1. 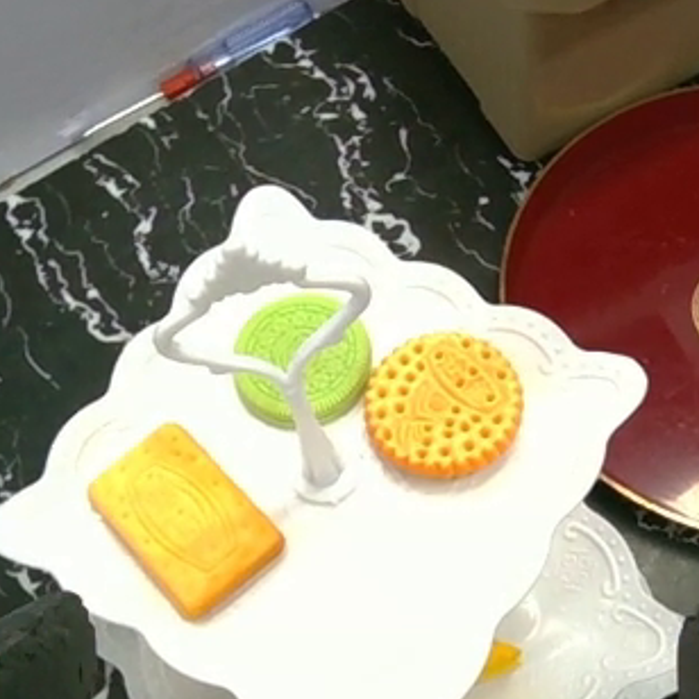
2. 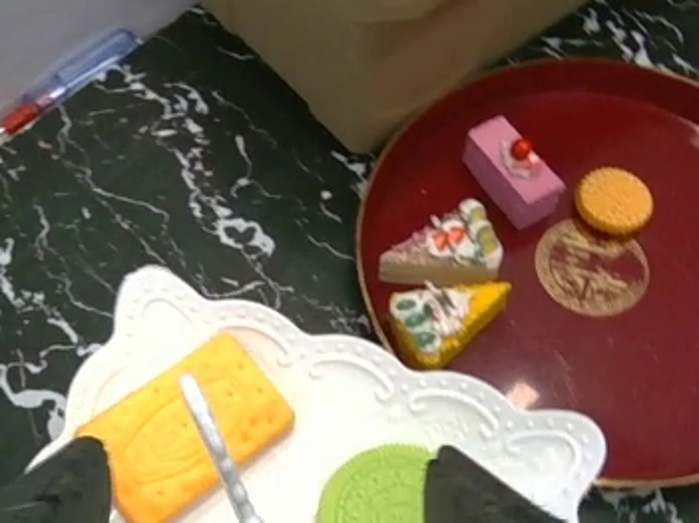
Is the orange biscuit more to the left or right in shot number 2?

right

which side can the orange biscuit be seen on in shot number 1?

left

